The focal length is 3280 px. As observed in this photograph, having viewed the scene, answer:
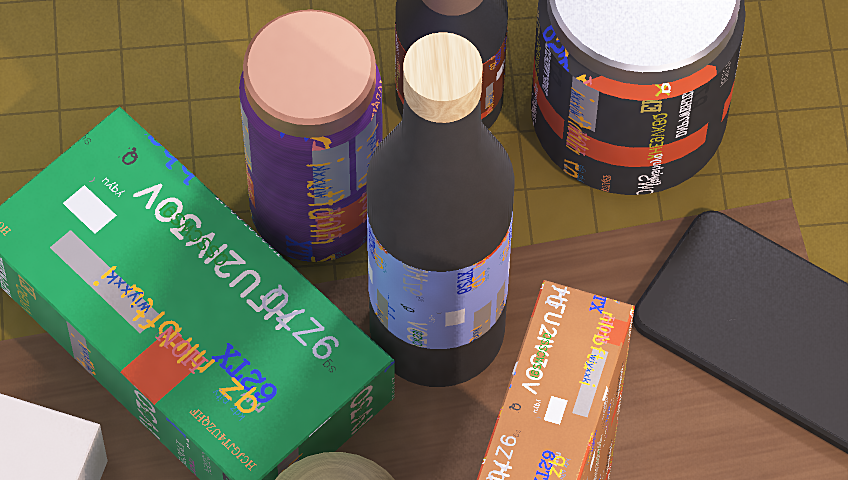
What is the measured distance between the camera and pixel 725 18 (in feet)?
4.566

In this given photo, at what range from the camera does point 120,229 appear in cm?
142.6

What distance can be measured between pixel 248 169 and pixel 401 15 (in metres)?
0.095

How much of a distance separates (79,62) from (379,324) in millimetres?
207

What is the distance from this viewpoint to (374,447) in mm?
1425

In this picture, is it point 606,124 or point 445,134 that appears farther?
point 606,124

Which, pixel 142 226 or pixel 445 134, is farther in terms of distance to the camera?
pixel 142 226

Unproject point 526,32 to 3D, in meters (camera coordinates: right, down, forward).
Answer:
(0.047, -0.096, 1.519)

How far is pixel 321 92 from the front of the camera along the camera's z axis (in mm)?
1355

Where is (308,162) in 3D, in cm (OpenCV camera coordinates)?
(-4.8, -3.2, 137.5)

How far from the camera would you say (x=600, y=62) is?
1.385 m

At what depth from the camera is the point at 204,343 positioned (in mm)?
1402

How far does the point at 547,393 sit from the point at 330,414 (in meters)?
0.182

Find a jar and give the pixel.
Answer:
[310, 133]

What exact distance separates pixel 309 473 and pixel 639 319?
18.0 cm

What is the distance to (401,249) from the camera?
1.327 metres

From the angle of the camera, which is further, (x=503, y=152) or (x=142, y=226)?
(x=142, y=226)

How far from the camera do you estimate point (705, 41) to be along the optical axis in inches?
54.59
